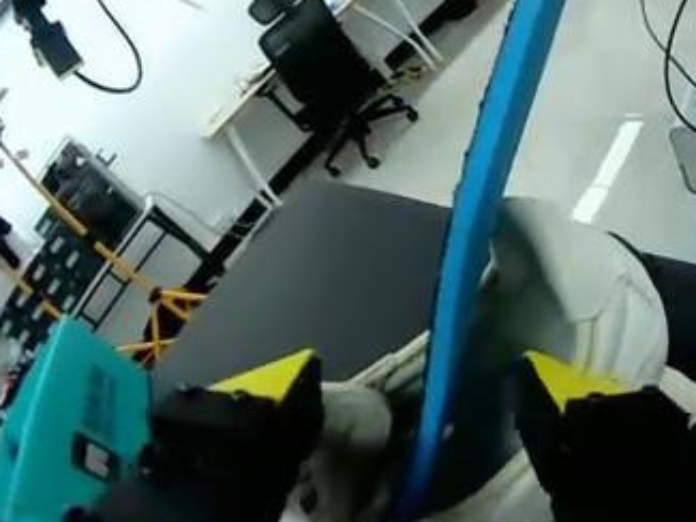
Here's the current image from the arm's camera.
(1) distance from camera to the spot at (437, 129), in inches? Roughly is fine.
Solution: 91 inches.
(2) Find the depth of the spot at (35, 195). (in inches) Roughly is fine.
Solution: 98 inches.
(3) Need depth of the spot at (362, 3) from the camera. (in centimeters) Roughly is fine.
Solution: 299 centimeters.
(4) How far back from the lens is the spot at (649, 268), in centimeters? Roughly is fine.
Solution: 20 centimeters.
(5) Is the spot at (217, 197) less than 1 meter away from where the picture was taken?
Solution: No.
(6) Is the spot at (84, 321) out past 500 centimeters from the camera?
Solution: No.
